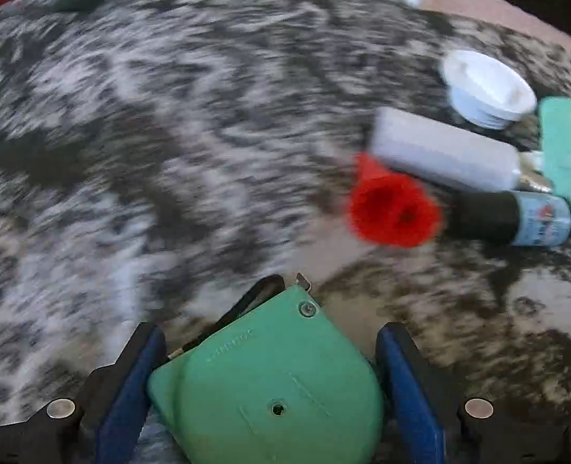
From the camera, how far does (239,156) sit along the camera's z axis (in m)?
0.15

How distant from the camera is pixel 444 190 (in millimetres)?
150

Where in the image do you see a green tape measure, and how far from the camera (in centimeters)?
[274,418], 8.2 centimeters

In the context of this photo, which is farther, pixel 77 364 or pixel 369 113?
pixel 369 113

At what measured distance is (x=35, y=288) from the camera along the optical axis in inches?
4.33

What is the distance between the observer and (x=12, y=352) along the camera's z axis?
9.4 cm

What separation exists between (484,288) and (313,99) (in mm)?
122

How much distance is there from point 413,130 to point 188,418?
14.0 centimetres

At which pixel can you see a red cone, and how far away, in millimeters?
(391, 206), 131 millimeters

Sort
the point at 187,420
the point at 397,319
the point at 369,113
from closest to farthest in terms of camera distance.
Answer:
the point at 187,420, the point at 397,319, the point at 369,113

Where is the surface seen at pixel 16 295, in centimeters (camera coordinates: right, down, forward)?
(-10.4, 2.6, 10.7)

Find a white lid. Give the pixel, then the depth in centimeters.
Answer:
(486, 89), 17.3 centimeters

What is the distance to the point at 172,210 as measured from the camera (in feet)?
0.45

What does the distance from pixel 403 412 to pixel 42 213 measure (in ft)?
0.52

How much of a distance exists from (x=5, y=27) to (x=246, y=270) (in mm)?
321

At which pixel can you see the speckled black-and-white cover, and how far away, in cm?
[89,184], 13.9 cm

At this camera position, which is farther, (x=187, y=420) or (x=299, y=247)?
(x=299, y=247)

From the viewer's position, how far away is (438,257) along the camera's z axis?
0.13m

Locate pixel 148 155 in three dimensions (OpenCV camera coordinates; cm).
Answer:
(-6.2, -3.4, 14.8)

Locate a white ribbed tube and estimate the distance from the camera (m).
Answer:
(444,155), 0.142 m

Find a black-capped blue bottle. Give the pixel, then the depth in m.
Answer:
(513, 219), 0.126 m

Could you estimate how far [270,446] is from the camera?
0.256ft

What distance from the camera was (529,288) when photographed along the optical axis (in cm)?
12.9
